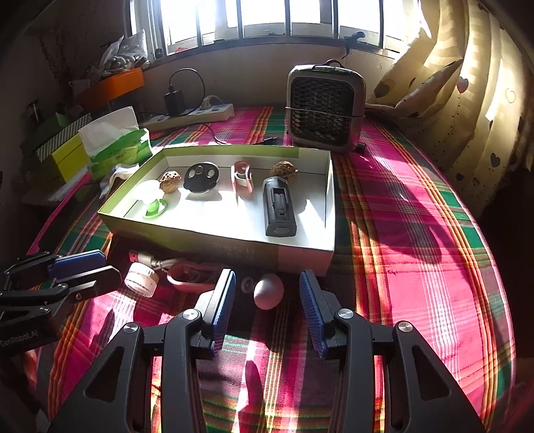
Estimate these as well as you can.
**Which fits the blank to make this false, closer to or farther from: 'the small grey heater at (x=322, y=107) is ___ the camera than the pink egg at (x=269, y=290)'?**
closer to

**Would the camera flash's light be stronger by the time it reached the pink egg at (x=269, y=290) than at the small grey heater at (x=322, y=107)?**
yes

